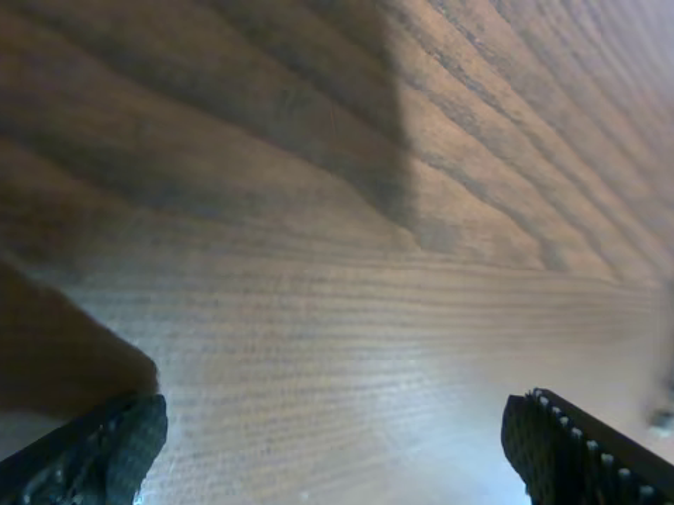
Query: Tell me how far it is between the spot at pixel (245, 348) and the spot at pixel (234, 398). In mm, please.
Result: The spot at pixel (234, 398) lies at a distance from the spot at pixel (245, 348) of about 14 millimeters.
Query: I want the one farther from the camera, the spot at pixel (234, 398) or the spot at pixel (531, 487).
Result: For the spot at pixel (234, 398) versus the spot at pixel (531, 487), the deeper object is the spot at pixel (234, 398).
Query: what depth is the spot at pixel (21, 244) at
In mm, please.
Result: The camera is separated from the spot at pixel (21, 244) by 73 millimeters.
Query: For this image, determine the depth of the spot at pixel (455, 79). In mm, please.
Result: Seen from the camera, the spot at pixel (455, 79) lies at a depth of 126 millimeters.
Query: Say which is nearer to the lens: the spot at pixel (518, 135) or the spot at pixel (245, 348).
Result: Of the spot at pixel (518, 135) and the spot at pixel (245, 348), nearest the camera position is the spot at pixel (245, 348).
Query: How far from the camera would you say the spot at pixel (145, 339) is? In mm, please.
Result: The spot at pixel (145, 339) sits 92 millimeters from the camera.
